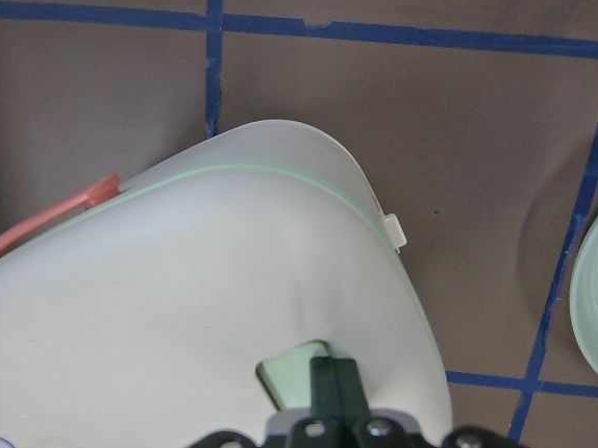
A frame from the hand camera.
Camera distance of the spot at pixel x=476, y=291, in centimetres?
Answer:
Approximately 34 cm
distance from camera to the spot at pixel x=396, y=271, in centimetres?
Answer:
Approximately 17 cm
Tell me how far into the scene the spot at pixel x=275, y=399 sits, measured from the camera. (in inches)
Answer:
Approximately 6 in
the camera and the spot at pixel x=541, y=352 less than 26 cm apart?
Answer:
No
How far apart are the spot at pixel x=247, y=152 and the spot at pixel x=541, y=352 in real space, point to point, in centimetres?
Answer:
Approximately 29 cm
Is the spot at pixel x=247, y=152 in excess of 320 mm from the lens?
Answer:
No
